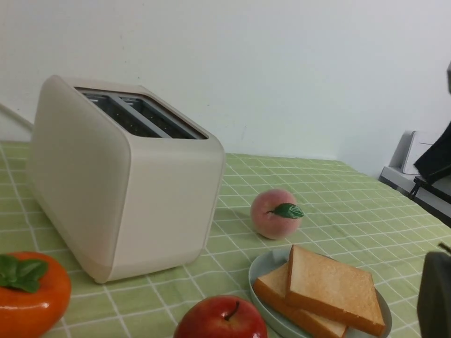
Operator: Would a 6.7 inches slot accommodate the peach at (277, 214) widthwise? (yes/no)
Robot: Yes
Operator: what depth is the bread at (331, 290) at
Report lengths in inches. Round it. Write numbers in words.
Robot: Twenty inches
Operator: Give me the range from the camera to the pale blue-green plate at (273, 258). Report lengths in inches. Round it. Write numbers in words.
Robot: Twenty-three inches
